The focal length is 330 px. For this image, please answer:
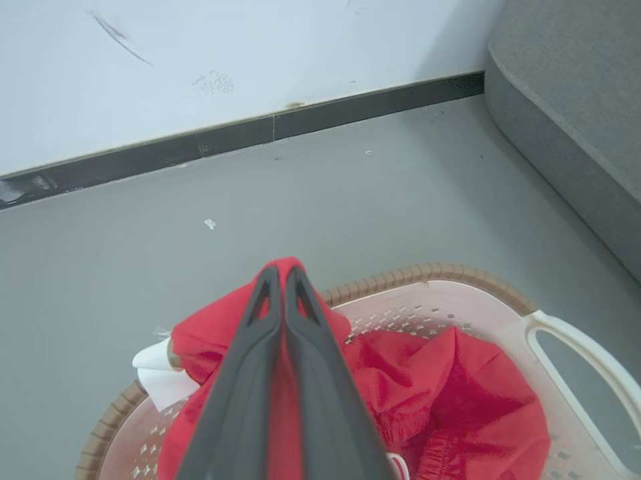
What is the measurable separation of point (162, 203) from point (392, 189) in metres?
0.312

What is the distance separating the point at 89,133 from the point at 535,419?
0.506 metres

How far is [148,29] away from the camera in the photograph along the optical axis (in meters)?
0.301

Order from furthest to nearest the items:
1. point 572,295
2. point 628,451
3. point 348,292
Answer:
point 572,295, point 628,451, point 348,292

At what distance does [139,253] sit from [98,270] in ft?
0.156

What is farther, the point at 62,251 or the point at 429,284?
the point at 62,251

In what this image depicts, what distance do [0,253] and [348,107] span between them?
504mm

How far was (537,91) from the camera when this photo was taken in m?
0.382

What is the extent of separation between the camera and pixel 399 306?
246 millimetres

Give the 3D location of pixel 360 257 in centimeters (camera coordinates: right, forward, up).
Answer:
(4.8, 40.5, -2.1)

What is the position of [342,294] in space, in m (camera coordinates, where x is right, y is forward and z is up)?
(0.014, 0.212, -0.035)

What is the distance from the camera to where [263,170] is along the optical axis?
1.474 ft

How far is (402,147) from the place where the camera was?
1.677 ft

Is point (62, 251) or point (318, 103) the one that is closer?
point (62, 251)

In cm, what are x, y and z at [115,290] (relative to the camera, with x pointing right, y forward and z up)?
(-22.5, 33.8, -5.6)

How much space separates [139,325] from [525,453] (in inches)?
13.23

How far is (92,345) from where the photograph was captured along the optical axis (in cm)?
30.7

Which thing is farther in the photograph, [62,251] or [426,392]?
[62,251]

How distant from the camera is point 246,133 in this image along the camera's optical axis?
0.463m

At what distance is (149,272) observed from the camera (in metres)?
0.353

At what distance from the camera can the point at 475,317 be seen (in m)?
0.240

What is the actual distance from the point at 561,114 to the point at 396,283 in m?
0.306

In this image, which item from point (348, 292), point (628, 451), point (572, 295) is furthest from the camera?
point (572, 295)
